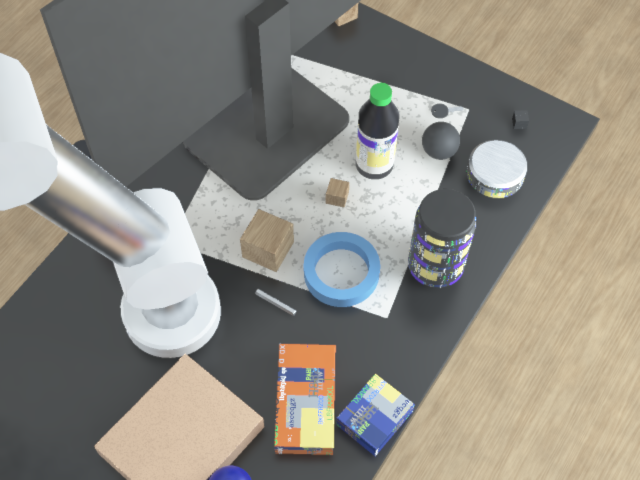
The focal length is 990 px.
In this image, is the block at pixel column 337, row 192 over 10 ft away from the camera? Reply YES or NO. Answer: NO
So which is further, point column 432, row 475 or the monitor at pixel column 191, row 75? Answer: point column 432, row 475
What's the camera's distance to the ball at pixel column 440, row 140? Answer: 4.7 ft
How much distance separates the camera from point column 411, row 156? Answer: 4.9 ft
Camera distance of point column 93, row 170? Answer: 3.3 ft
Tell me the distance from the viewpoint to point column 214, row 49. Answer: 4.1 ft
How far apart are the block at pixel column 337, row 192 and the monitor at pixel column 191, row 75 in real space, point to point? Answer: 1.0 ft
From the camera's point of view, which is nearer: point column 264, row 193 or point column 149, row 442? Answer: point column 149, row 442
